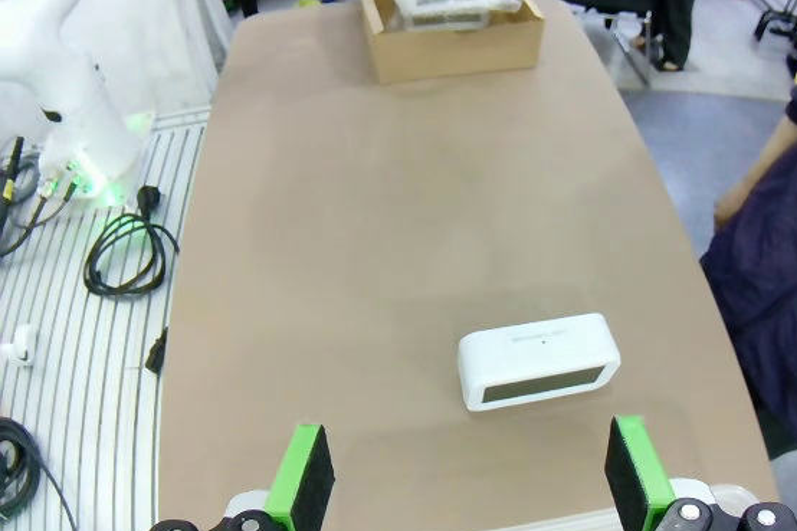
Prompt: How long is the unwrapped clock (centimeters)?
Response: 14 cm.

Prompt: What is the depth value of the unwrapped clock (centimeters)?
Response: 42 cm.

